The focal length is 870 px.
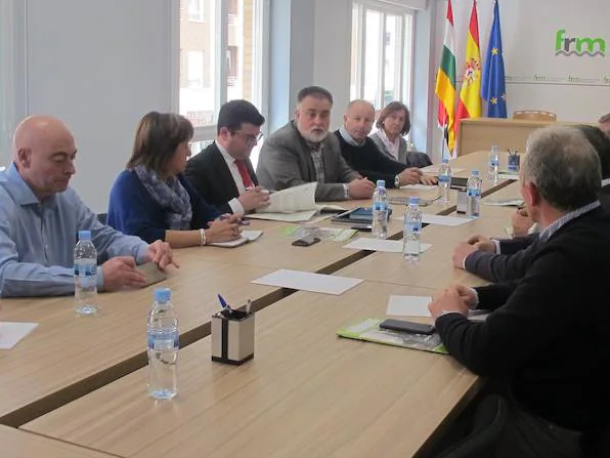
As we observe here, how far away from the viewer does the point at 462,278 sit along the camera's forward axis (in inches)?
123

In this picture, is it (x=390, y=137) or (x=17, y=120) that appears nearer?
(x=17, y=120)

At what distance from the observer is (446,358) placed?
2.18 metres

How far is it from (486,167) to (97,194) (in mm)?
2961

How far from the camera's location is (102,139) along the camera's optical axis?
6212 mm

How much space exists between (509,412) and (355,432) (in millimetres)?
611

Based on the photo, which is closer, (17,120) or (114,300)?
(114,300)

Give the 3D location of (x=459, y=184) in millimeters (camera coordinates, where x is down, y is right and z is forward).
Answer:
(-269, 939, 5366)

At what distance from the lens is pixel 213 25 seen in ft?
26.6

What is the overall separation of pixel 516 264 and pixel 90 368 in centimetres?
157

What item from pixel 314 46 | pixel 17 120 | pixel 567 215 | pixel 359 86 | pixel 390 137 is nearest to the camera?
pixel 567 215

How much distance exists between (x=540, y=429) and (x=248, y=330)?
29.7 inches

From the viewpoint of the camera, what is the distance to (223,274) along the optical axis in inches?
120

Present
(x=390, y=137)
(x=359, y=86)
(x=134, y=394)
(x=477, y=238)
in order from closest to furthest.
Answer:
1. (x=134, y=394)
2. (x=477, y=238)
3. (x=390, y=137)
4. (x=359, y=86)

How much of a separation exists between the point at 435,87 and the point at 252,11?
4987 mm

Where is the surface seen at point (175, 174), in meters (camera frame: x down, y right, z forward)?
(-0.23, -0.55, 3.65)

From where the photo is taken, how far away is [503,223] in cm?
433

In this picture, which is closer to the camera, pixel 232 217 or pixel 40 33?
pixel 232 217

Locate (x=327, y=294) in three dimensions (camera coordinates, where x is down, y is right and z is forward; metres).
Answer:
(0.21, 0.07, 2.79)

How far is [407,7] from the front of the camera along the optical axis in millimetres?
12396

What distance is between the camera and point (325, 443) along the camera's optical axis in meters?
1.65

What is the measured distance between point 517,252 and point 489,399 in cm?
138

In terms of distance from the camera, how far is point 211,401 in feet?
6.04
